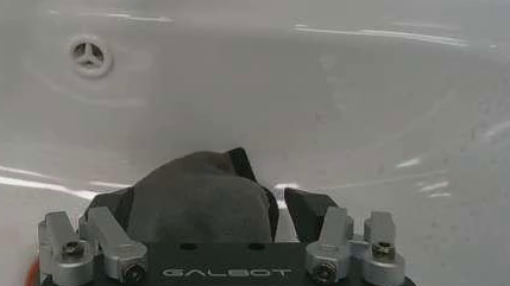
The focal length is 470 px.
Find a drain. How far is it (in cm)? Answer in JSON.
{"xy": [89, 51], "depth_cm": 27.2}
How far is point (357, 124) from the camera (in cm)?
26.6
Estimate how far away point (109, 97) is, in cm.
28.5
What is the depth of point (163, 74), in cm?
27.3
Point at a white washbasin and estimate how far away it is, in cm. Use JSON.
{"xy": [351, 10], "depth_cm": 26.0}
